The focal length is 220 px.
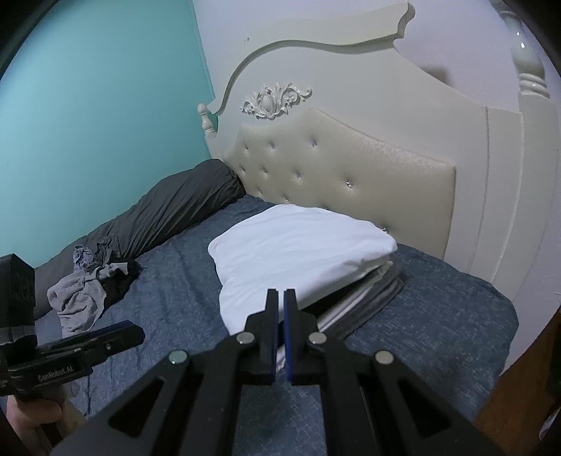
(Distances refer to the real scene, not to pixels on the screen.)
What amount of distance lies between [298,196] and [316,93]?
345mm

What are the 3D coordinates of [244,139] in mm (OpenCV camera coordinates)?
(-155, -413, 787)

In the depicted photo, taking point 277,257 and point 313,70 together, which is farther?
point 313,70

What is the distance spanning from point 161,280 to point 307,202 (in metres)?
0.56

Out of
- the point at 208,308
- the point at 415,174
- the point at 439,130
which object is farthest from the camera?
the point at 208,308

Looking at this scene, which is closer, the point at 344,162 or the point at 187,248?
the point at 344,162

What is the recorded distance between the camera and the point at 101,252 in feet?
2.37

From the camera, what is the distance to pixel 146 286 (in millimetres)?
654

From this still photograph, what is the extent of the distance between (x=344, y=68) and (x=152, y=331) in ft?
2.54

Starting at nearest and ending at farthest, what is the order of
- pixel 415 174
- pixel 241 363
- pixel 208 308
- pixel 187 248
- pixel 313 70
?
pixel 241 363 < pixel 415 174 < pixel 313 70 < pixel 208 308 < pixel 187 248

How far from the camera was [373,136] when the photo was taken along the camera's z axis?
14.97 inches

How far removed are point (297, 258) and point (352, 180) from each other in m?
0.28

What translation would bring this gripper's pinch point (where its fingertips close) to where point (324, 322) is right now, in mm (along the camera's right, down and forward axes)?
(57, 77, 161)

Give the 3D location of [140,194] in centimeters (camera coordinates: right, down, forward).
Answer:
(-85.1, -28.5, 105.5)

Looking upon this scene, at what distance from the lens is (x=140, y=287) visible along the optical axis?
25.92 inches

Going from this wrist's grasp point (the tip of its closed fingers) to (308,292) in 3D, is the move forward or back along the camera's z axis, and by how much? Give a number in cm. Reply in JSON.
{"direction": "forward", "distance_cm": 12.1}

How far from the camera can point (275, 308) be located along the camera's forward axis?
10.7 centimetres

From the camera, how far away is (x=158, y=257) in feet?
2.66

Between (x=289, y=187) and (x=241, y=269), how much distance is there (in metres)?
0.43

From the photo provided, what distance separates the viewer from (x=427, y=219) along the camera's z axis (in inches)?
14.09

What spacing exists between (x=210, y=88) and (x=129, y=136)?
56.4 centimetres

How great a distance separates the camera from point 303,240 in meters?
0.34

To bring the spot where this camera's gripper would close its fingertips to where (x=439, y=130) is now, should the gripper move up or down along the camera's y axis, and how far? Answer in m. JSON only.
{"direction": "up", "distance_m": 0.225}

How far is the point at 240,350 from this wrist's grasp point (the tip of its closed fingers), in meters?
0.06

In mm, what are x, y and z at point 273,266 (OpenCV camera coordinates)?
(-15, 36, 314)

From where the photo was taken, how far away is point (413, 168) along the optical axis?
33.3 cm

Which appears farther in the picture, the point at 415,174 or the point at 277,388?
the point at 415,174
